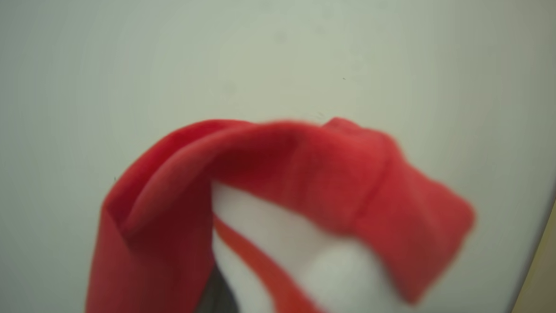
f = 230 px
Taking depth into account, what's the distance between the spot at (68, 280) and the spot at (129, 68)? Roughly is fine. around 54 cm
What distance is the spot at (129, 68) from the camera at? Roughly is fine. around 49 cm
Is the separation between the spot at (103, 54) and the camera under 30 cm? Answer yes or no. no
